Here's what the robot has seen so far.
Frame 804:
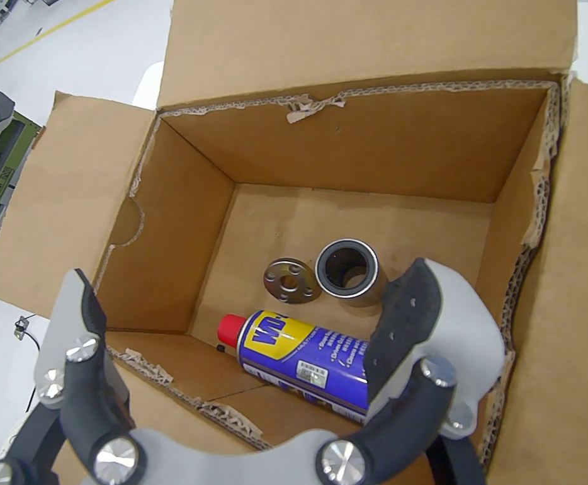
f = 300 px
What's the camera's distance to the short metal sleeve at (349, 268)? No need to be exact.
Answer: 30cm
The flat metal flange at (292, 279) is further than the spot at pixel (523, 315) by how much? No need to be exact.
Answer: 18cm
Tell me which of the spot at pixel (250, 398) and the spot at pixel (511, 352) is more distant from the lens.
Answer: The spot at pixel (250, 398)
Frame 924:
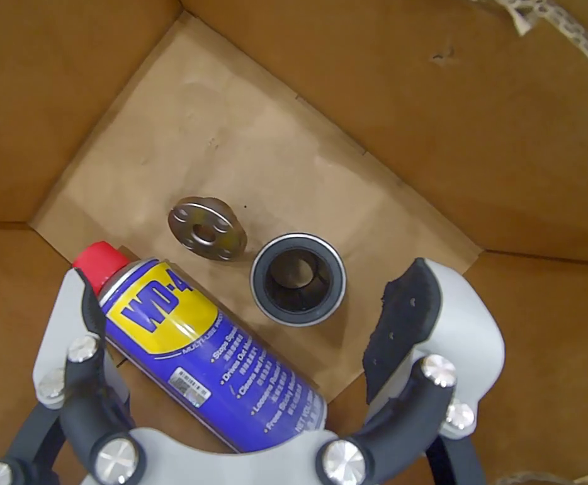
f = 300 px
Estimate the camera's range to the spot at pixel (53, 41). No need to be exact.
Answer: 15cm
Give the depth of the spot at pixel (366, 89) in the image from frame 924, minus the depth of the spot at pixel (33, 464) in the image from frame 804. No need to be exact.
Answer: 11cm
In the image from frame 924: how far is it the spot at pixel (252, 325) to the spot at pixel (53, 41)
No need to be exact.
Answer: 22cm
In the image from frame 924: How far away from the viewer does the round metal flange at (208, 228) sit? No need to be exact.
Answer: 20cm
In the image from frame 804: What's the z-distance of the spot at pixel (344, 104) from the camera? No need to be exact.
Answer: 22cm
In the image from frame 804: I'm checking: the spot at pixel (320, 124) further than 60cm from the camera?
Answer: No
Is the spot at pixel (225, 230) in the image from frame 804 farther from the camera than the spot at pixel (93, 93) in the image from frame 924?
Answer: Yes
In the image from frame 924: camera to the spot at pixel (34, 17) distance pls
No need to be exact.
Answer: 13cm
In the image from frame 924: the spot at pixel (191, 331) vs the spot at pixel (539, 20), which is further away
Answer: The spot at pixel (191, 331)
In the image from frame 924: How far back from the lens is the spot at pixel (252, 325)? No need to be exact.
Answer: 23cm
